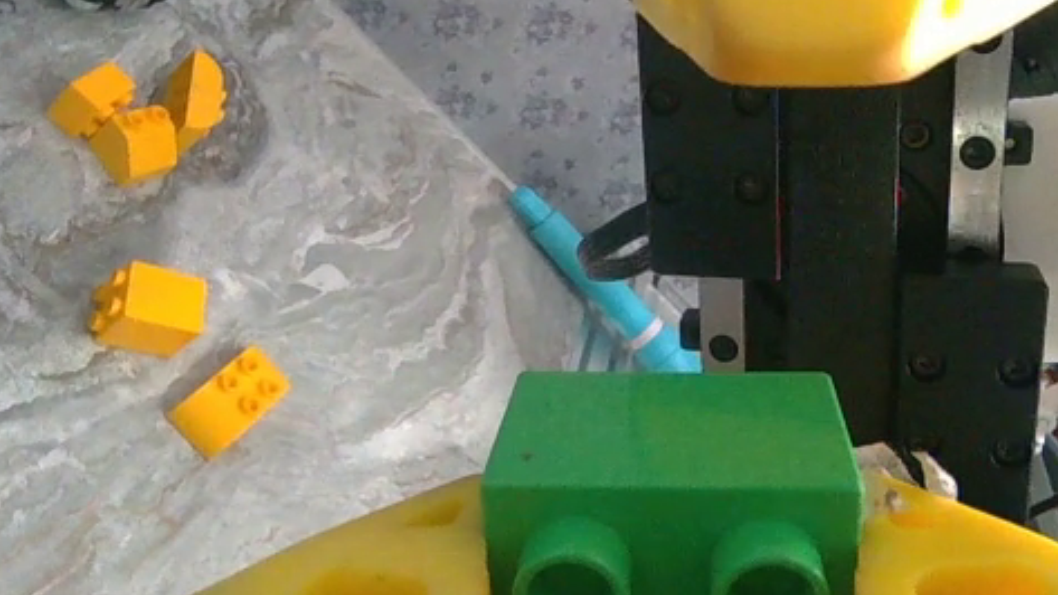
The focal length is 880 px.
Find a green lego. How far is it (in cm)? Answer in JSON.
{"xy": [674, 515], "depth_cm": 7.0}
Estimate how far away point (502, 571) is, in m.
0.072
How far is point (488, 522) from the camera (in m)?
0.072
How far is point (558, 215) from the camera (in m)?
0.770
